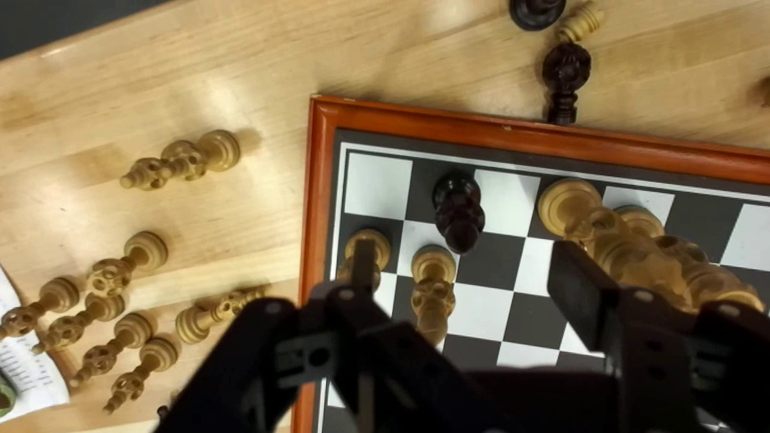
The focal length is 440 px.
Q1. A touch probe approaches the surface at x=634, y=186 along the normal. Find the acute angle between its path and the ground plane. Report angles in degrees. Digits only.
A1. 89

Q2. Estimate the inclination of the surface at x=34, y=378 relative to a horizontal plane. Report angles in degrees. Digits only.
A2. 5

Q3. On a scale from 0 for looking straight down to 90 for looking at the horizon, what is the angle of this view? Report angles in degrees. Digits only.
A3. 19

